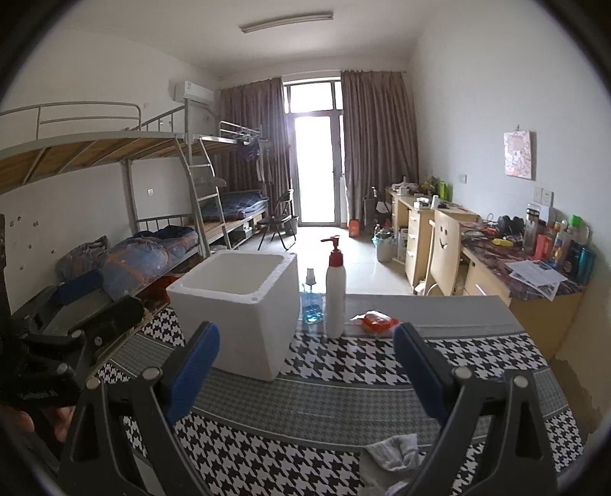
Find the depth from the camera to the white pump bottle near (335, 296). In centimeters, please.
41.1 cm.

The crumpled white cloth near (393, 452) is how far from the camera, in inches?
7.9 in.

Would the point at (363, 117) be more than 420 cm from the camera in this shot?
No.

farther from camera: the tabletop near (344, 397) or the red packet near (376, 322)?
The red packet.

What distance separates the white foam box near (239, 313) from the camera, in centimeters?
29.5 cm.

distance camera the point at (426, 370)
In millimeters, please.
74 mm.

